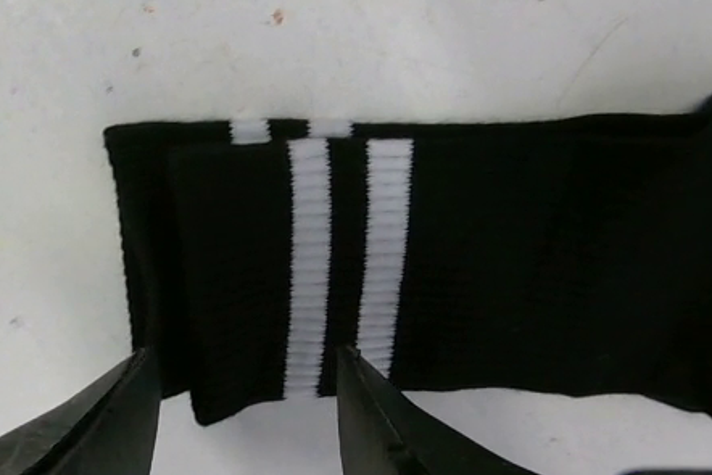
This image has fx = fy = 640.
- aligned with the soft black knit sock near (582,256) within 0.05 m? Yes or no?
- no
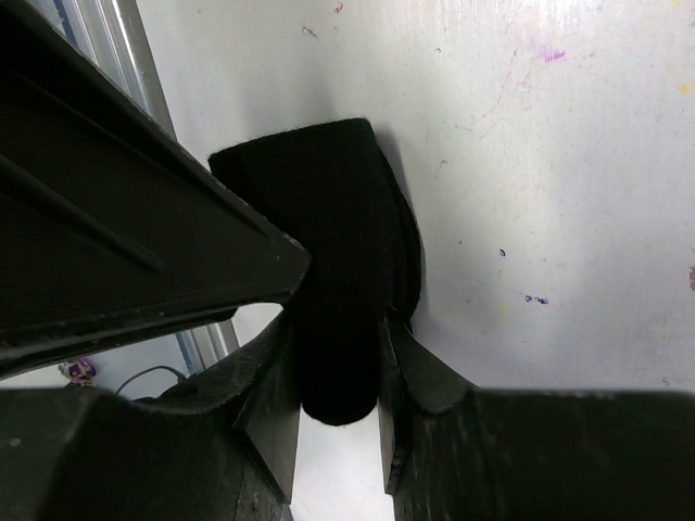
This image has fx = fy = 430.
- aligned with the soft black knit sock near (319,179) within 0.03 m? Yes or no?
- no
